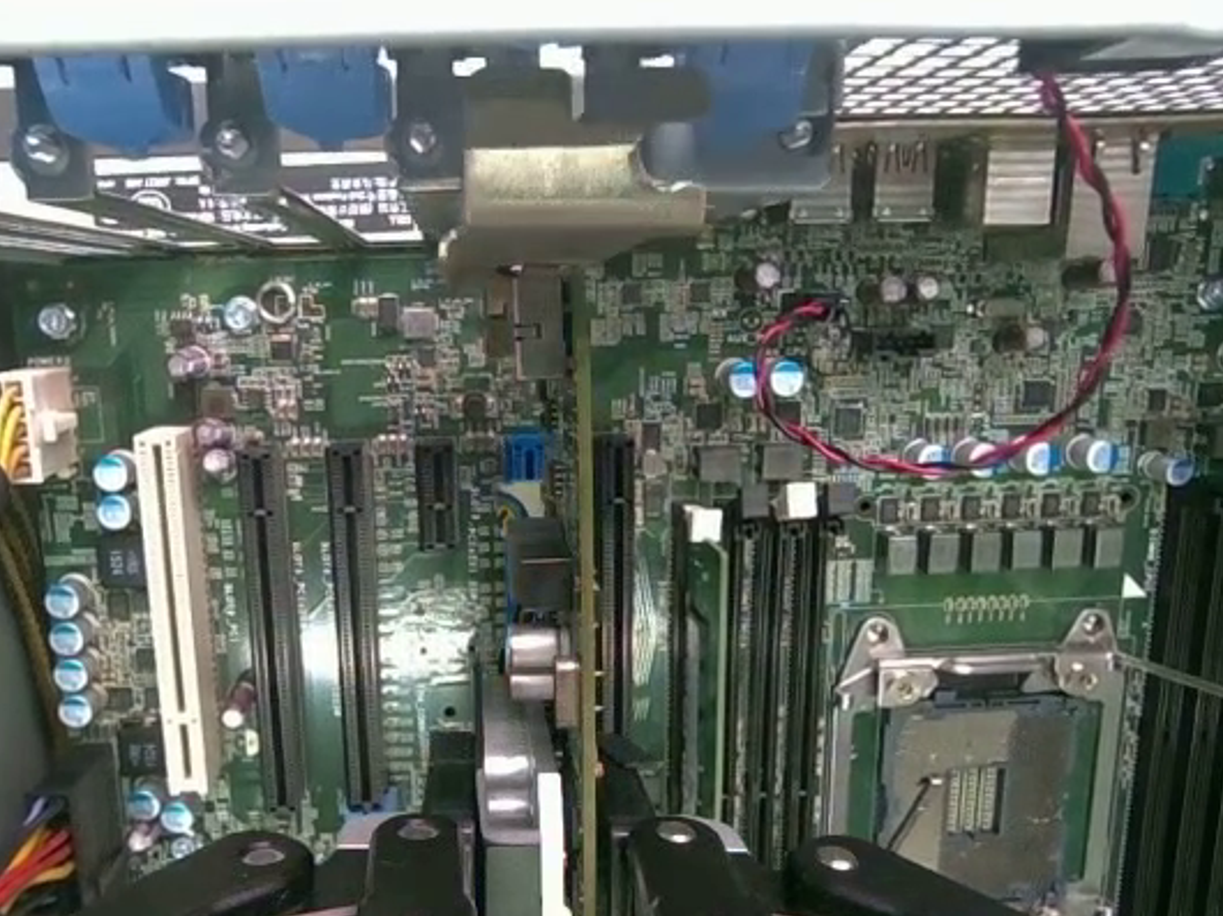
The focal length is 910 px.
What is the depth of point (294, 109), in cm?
8.7
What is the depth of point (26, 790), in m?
0.219
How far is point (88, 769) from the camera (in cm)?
21.2
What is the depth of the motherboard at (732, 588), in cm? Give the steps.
Physical size ≈ 27.2 cm
Edge pixels: (56, 659), (1160, 544)
Apparent size = √((1160 − 56)² + (659 − 544)²) = 1110 px
Distance from the camera = focal length × physical size ÷ apparent size = 910 × 27.2 ÷ 1110 = 22.3 cm
